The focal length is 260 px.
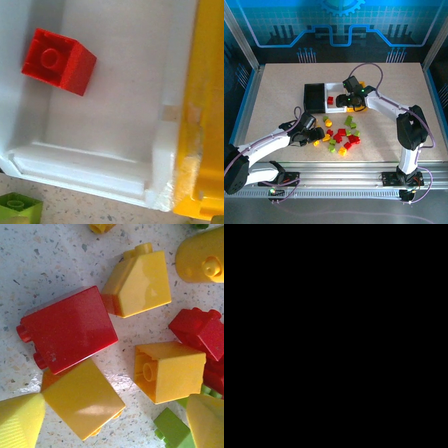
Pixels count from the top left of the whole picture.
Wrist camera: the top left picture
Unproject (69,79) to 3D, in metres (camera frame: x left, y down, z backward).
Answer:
(0.028, -0.021, -0.173)

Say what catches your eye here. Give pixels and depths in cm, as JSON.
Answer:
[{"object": "white bin", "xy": [101, 163], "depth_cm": 16.2}]

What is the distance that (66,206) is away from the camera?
8.18 inches

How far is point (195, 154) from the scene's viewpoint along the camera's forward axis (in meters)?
0.107

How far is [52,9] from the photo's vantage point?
0.671 ft

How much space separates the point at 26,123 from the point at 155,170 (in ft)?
0.353

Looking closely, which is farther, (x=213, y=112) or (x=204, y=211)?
(x=213, y=112)

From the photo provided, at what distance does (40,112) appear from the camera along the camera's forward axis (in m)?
0.204

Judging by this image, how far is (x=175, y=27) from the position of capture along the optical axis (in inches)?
4.54

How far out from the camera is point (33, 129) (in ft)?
0.651

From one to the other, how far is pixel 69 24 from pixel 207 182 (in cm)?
16.0

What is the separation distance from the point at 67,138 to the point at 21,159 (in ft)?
0.153

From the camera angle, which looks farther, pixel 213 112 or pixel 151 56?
pixel 151 56

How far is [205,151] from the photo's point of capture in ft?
0.574

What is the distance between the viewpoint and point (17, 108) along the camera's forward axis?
7.03 inches

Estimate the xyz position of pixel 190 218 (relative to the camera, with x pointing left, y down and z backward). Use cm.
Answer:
(-5.6, 7.6, -17.8)

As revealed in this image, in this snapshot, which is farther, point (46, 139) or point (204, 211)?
point (46, 139)

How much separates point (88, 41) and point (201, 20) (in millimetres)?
117
